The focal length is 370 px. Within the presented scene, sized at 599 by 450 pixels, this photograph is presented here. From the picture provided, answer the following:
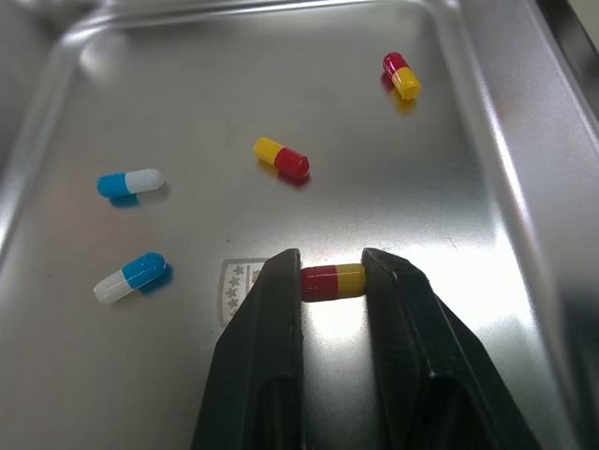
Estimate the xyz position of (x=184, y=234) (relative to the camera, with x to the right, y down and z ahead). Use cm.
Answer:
(-3.8, 0.3, 11.8)

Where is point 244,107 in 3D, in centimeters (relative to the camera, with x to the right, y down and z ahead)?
(-2.2, -4.5, 14.1)

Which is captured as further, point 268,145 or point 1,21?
point 1,21

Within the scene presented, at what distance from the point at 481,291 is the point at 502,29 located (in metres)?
0.091

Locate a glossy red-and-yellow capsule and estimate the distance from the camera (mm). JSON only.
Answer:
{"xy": [333, 281], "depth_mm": 99}

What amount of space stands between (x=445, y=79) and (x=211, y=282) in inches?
4.37

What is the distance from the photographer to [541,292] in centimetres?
9.6

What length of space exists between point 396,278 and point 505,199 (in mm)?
55

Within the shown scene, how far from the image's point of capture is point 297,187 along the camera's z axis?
122 mm

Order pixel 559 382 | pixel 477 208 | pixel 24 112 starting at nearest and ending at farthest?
pixel 559 382, pixel 477 208, pixel 24 112

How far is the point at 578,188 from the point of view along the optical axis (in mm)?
94

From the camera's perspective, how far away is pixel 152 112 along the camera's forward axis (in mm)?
146

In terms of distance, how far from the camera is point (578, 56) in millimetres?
107

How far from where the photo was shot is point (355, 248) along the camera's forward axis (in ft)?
0.359

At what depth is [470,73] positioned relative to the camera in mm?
133

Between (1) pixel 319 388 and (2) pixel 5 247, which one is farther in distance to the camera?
(2) pixel 5 247

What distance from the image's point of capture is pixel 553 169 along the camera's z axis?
101 millimetres

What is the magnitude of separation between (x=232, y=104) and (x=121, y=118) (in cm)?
4.6
